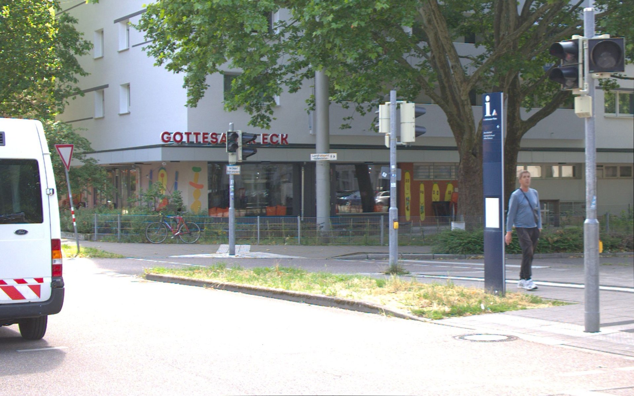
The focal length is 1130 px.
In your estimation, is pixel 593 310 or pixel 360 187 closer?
pixel 593 310

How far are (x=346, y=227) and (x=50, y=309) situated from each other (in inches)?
1170

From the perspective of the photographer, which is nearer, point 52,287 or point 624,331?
point 52,287

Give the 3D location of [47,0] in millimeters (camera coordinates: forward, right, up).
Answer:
(48781, -11528, 8294)

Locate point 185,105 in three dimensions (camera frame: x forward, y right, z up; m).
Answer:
(44.81, -5.13, 3.49)

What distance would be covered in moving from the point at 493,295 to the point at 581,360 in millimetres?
4840

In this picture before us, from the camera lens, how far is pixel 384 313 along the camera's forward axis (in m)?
14.6

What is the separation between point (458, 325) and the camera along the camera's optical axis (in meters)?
13.5

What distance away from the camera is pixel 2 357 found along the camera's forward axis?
35.6ft

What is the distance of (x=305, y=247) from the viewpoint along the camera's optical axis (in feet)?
106

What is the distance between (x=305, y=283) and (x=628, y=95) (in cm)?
4102

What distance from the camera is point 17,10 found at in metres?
47.7

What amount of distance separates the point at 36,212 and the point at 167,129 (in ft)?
116

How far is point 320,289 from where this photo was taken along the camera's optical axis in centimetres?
1697

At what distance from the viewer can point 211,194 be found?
4406 centimetres

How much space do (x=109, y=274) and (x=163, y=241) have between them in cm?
1182

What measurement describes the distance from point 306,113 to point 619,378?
36.9m

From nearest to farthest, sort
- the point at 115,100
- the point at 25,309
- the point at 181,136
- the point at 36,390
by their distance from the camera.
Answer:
the point at 36,390 → the point at 25,309 → the point at 181,136 → the point at 115,100

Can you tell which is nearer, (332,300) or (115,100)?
(332,300)

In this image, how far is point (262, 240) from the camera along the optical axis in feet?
113

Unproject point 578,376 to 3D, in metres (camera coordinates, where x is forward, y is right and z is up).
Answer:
(9.94, 2.32, -1.59)

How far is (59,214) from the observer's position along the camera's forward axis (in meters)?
10.8

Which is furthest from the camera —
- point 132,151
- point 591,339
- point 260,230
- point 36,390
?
point 132,151
